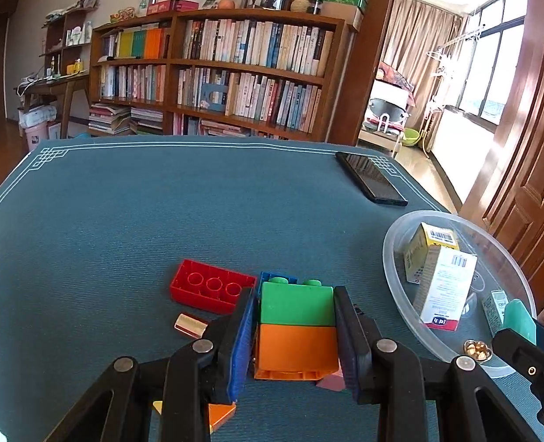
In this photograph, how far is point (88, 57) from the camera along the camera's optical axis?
1.35 m

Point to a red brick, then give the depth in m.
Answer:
(210,291), 0.197 m

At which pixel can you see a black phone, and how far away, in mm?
(370, 178), 431 mm

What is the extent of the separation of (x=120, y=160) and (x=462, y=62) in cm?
457.8

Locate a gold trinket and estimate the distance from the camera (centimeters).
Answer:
[478, 350], 17.1 centimeters

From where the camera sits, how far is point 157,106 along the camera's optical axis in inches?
49.45

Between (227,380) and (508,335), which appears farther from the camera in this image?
(508,335)

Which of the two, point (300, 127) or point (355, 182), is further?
point (300, 127)

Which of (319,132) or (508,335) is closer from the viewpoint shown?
(508,335)

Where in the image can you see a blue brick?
(265, 277)

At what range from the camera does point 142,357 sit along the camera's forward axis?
0.16 m

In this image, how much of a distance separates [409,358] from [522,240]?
985 mm

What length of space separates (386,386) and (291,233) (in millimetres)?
239

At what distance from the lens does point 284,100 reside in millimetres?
1070

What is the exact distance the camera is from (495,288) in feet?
0.82

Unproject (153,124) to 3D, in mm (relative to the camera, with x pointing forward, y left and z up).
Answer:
(1310, 656, 529)

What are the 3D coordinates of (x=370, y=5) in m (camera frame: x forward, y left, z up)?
(0.818, -0.400, 0.930)

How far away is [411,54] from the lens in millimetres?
3489

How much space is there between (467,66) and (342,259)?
4.35 metres

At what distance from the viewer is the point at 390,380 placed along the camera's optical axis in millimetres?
59

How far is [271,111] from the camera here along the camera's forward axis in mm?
1116
